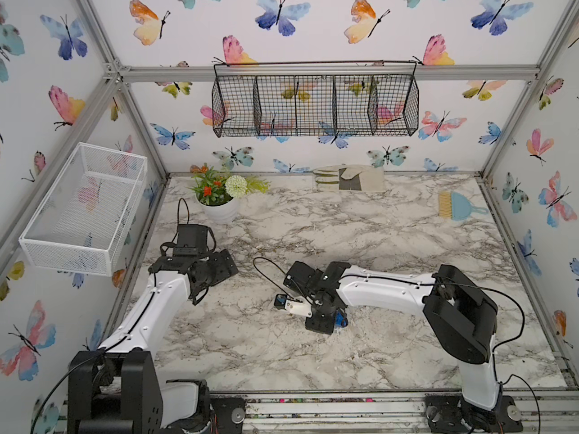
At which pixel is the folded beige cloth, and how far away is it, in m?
(356, 178), 1.223 m
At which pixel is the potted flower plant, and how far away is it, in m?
(217, 193), 0.986 m
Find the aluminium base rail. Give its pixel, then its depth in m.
(182, 408), 0.596 m
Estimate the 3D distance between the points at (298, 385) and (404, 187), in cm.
73.0
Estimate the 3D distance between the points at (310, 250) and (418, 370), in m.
0.424
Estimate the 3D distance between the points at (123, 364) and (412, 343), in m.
0.672
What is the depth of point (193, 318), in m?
0.900
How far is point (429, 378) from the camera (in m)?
0.812
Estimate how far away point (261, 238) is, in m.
1.065
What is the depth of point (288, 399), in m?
0.784
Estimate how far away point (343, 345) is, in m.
0.857
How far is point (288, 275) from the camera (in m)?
0.715
